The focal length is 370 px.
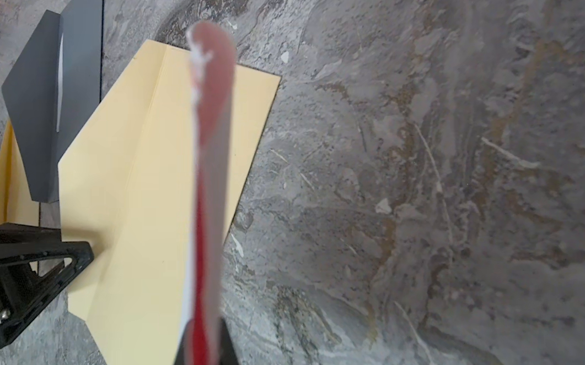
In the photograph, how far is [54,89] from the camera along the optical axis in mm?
376

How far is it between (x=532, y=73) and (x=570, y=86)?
1.1cm

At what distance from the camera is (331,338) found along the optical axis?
17.8cm

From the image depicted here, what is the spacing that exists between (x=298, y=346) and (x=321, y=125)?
0.097m

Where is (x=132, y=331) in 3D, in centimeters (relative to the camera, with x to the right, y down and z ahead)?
(-11.4, 9.8, 25.7)

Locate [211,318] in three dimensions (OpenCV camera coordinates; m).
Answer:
(-0.046, 0.069, 0.208)

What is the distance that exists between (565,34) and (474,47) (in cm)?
2.5

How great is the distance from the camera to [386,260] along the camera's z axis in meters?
0.167

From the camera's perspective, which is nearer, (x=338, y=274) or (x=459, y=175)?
(x=459, y=175)

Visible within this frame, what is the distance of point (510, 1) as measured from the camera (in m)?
0.147

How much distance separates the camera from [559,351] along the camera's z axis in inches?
5.46

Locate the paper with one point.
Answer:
(212, 100)

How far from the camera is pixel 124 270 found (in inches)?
10.51

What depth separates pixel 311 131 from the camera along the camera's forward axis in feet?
0.615

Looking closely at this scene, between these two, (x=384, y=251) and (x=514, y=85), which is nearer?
(x=514, y=85)

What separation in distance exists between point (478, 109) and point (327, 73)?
0.064 meters

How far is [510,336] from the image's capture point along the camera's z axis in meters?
0.145

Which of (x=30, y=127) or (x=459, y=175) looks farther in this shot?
(x=30, y=127)
